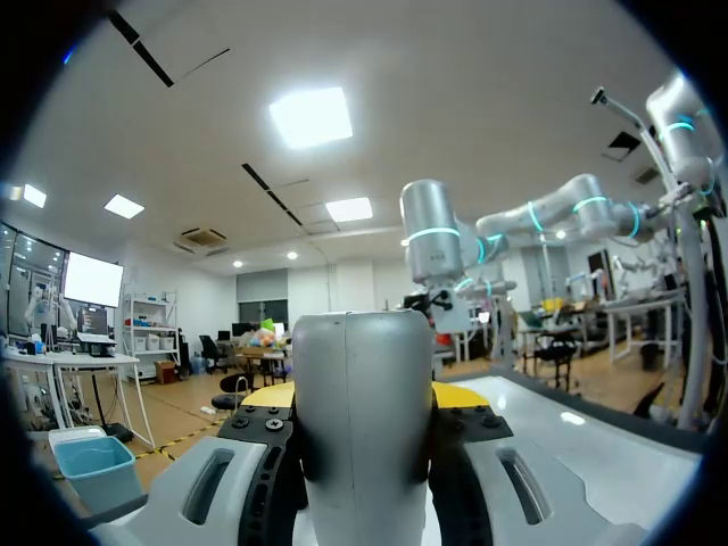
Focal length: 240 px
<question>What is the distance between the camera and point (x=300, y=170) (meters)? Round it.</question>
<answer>2.37 m</answer>
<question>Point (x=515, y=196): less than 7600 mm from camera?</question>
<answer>Yes</answer>
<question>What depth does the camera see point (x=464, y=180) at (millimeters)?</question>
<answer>2770 mm</answer>
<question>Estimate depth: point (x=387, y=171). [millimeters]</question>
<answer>2570 mm</answer>
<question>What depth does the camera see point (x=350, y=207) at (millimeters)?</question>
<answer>3362 mm</answer>
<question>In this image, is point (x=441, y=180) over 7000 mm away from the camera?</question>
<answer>No</answer>
